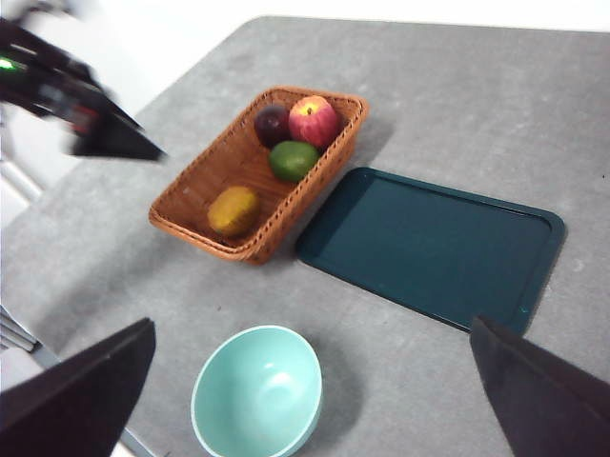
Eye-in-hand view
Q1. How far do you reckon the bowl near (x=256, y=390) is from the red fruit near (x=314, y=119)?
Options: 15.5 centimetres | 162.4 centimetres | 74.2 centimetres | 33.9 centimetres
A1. 33.9 centimetres

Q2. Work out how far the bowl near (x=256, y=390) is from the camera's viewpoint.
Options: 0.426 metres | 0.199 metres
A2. 0.426 metres

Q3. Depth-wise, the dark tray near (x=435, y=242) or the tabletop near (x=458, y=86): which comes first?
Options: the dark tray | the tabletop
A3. the dark tray

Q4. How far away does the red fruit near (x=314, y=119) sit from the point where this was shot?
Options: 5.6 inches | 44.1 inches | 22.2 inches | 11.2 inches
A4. 22.2 inches

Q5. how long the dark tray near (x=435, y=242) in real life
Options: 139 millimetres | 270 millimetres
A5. 270 millimetres

